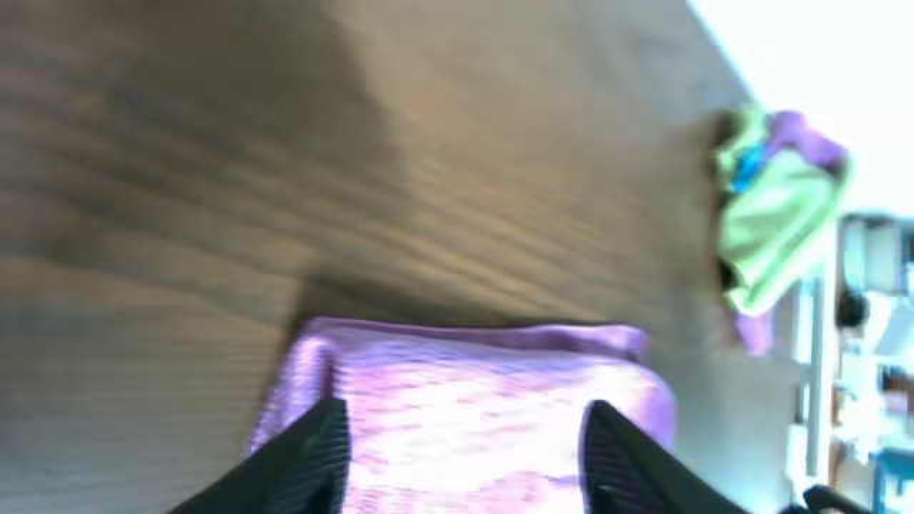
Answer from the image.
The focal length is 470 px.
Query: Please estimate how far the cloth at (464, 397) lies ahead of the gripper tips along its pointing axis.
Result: 78 millimetres
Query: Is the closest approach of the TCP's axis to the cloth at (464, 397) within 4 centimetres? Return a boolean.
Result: false
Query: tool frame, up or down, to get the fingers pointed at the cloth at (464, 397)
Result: down
